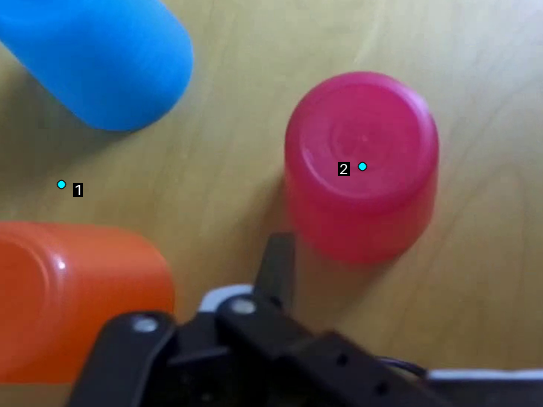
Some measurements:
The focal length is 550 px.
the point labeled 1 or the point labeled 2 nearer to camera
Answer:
The point labeled 2
